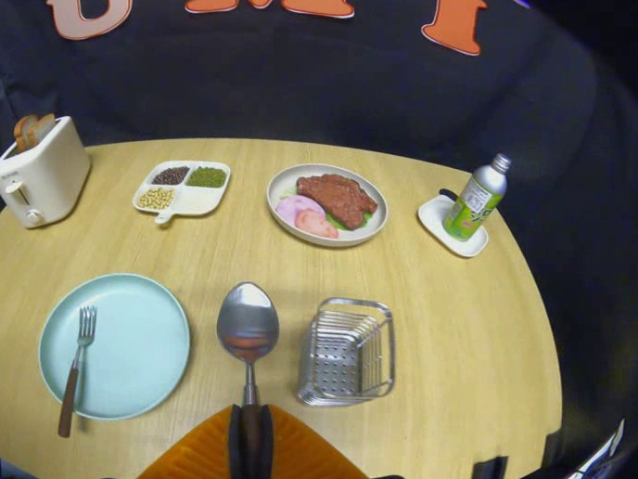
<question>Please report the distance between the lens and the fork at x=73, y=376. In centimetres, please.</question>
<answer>20.5 centimetres</answer>
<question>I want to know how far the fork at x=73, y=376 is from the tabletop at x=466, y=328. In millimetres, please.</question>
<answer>501 millimetres</answer>
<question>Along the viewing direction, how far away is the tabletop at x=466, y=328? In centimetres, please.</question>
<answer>38.3 centimetres</answer>
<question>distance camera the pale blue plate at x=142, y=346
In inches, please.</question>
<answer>10.9 inches</answer>
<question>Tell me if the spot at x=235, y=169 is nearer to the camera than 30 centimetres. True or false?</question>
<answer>False</answer>
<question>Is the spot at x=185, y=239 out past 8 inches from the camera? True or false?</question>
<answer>True</answer>
